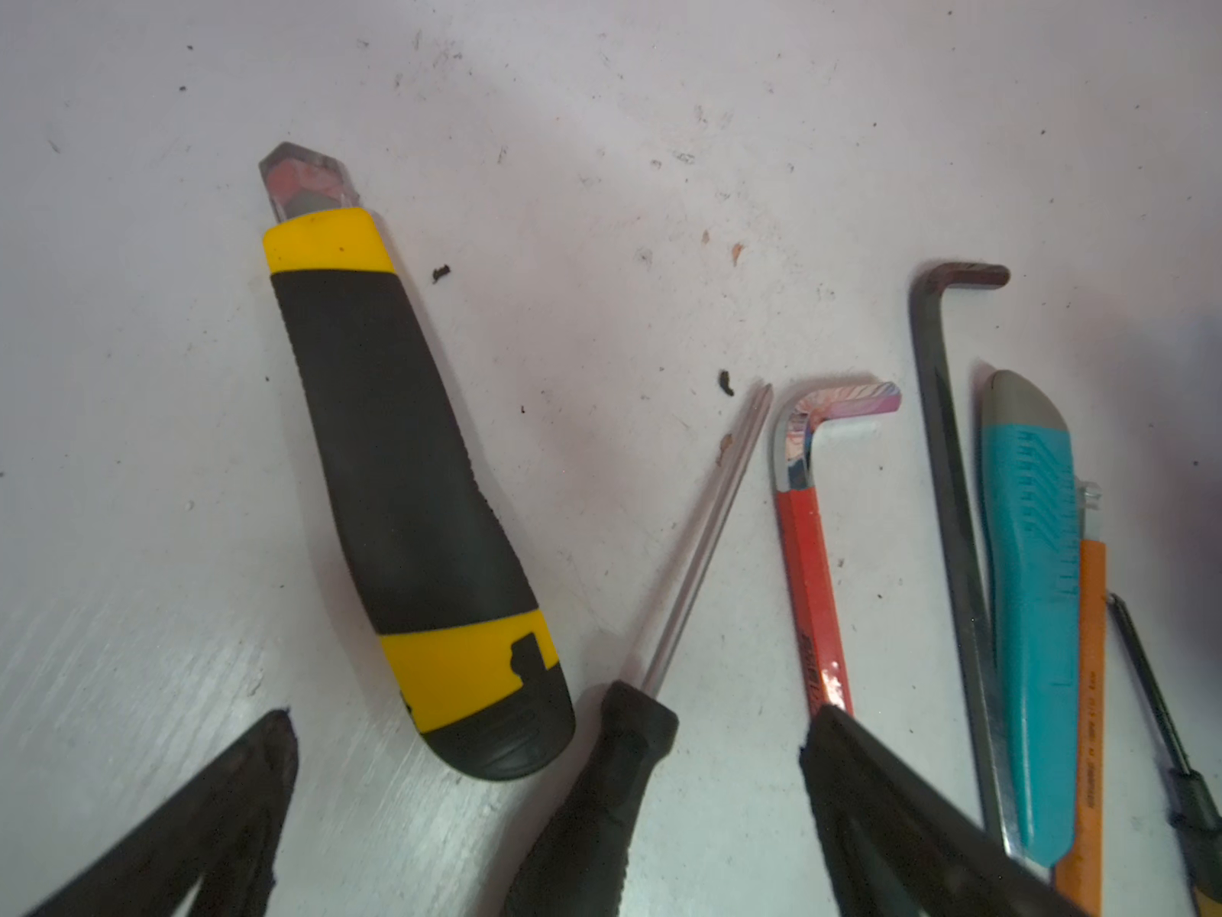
**Question:** the yellow knife how wide
(in centimeters) Roughly is fine.
**Answer:** ~3 cm

**Question:** real length of the yellow knife, in centimeters? Roughly is fine.
**Answer:** ~14 cm

